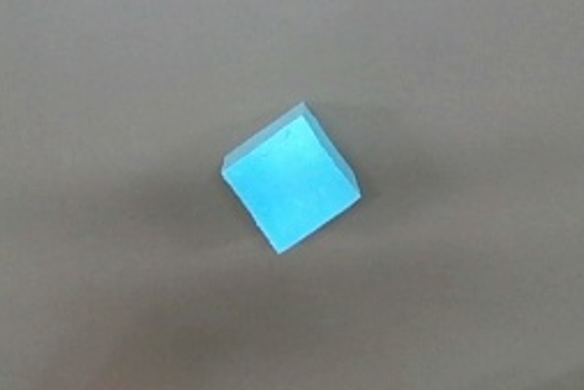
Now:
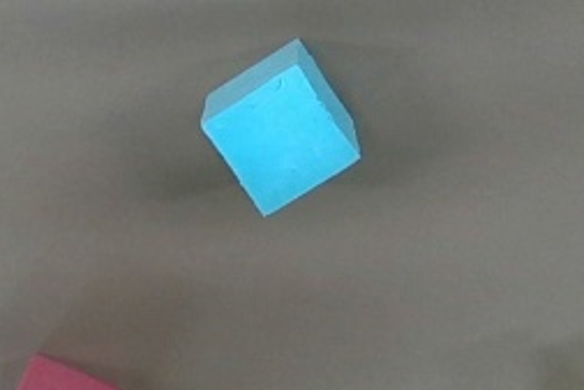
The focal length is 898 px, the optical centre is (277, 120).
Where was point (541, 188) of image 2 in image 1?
[526, 229]
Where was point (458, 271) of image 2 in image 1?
[457, 310]
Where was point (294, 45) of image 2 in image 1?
[299, 106]
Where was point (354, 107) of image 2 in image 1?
[354, 161]
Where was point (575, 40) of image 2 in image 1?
[544, 94]
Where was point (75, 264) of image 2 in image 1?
[109, 316]
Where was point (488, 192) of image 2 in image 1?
[479, 235]
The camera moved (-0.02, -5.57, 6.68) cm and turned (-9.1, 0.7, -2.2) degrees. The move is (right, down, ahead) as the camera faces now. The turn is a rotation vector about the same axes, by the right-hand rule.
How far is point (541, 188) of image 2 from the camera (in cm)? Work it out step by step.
Match in image 1: (526, 229)
Lens distortion: small
With the camera's turn undone = (526, 229) rotated by (9.1, -0.7, 2.2) degrees = (511, 95)
Parallax in y = 95 − 188 = -93 px
Pixels from centre = 95 − 120 = -25 px
Depth = (focal length × move down − pixels from centre × move ahead) / parallax = (898 × (-5.57) − (-25) × 6.68) / (-93) = (-5001.86 − (-167)) / (-93) = -4834.86 / (-93) = 52.0 cm
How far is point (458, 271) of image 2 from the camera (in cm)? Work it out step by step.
Match in image 1: (457, 310)
Lens distortion: small
With the camera's turn undone = (457, 310) rotated by (9.1, -0.7, 2.2) degrees = (437, 171)
Parallax in y = 171 − 271 = -100 px
Pixels from centre = 171 − 120 = 51 px
Depth = (focal length × move down − pixels from centre × move ahead) / parallax = (898 × (-5.57) − 51 × 6.68) / (-100) = (-5001.86 − 340.68) / (-100) = -5342.54 / (-100) = 53.4 cm
